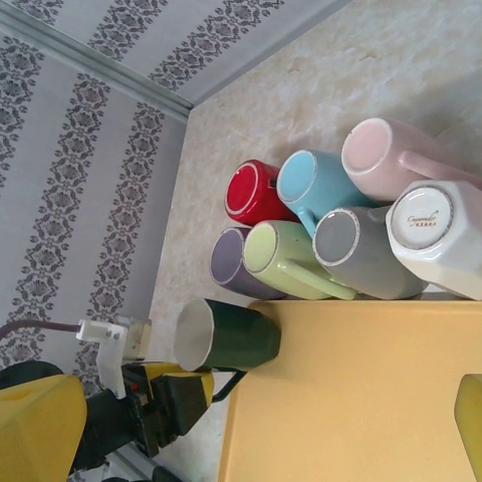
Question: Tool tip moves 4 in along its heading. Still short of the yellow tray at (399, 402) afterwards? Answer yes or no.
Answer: yes

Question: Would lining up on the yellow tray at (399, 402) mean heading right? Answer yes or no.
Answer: yes

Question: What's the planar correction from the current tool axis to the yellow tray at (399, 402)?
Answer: 4.7 in right and 8.4 in down

